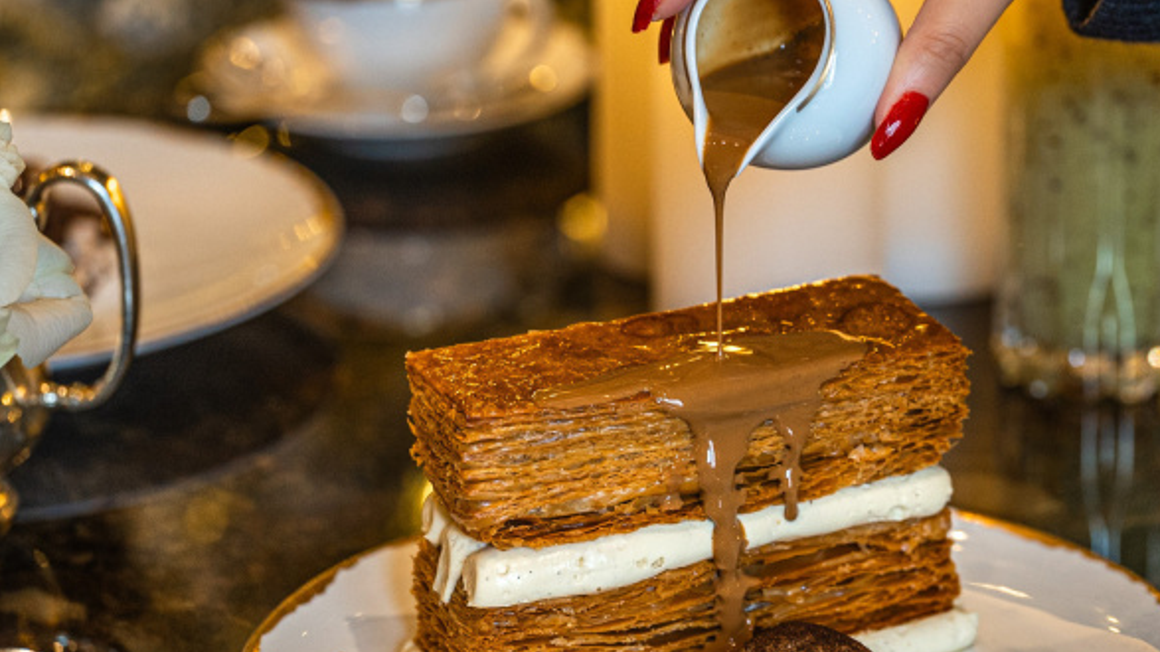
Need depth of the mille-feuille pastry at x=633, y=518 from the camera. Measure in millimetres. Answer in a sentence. The mille-feuille pastry at x=633, y=518 is at a depth of 635 millimetres.
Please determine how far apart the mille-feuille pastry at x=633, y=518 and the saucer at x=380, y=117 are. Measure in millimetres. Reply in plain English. Straight-line distance, the mille-feuille pastry at x=633, y=518 to the saucer at x=380, y=117: 397 millimetres.
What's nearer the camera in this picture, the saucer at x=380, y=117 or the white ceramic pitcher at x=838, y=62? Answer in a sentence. The nearer to the camera, of the saucer at x=380, y=117 and the white ceramic pitcher at x=838, y=62, is the white ceramic pitcher.
